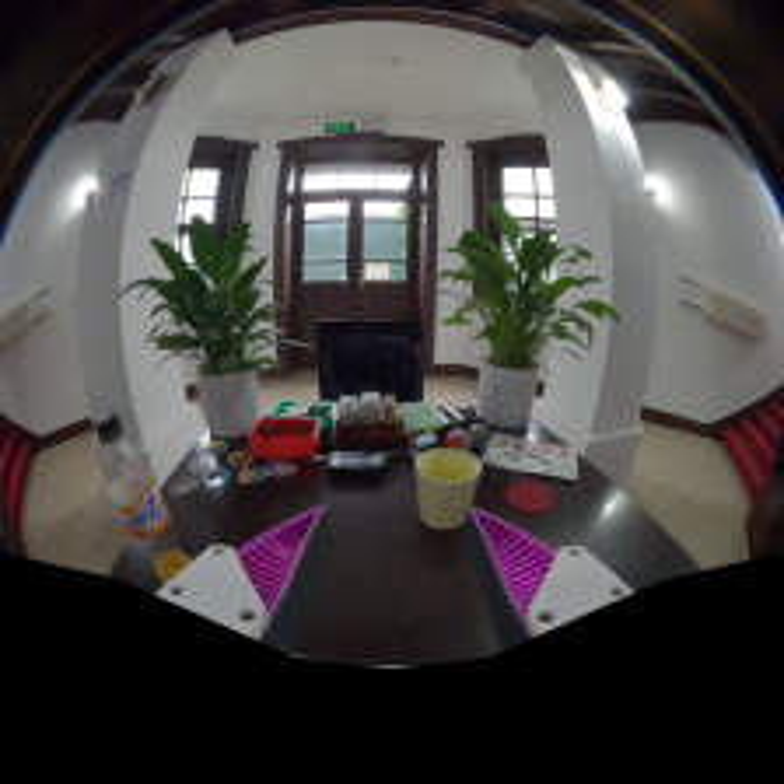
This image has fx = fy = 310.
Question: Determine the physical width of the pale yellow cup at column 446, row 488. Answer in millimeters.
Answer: It measures about 76 millimetres.

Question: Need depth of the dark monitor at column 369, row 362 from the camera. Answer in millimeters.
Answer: It's 1146 millimetres away.

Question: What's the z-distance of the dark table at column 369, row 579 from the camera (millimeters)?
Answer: It's about 327 millimetres away.

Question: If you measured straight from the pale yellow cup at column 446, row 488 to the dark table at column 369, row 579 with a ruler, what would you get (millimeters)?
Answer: About 155 millimetres apart.

